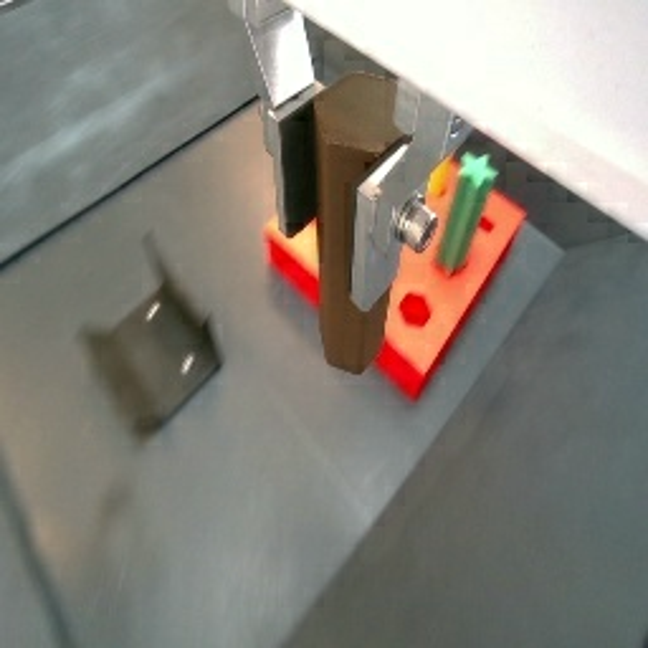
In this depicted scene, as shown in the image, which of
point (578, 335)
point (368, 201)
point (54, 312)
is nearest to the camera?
point (368, 201)

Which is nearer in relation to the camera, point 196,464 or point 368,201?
point 368,201

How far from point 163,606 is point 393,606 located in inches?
8.11

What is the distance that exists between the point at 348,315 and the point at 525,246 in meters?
0.47

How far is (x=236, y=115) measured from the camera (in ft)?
2.14

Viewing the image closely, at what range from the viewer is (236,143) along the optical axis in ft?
2.04

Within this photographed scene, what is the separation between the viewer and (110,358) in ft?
1.41

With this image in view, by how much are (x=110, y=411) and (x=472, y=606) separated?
378mm

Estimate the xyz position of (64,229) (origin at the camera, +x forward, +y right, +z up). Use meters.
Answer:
(0.547, -0.352, 0.099)

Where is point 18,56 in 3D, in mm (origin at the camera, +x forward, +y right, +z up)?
(500, -380, 256)

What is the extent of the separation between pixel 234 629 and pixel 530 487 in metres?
0.26

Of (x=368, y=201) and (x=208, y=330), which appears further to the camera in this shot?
(x=208, y=330)

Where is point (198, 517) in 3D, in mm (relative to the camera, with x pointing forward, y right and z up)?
(384, -115, -142)

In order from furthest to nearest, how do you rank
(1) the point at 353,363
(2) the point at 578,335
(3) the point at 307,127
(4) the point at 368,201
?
(2) the point at 578,335
(1) the point at 353,363
(3) the point at 307,127
(4) the point at 368,201

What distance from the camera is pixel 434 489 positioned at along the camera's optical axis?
1.176 feet

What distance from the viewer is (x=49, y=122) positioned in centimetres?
52.6

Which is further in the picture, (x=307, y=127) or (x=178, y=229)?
(x=178, y=229)

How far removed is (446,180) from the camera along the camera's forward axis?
1.646 feet

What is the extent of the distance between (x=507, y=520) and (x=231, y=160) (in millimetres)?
511

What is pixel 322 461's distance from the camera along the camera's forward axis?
0.41m

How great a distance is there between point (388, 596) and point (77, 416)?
0.35 meters

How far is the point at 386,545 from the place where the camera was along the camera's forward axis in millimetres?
345

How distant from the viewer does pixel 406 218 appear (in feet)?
0.34
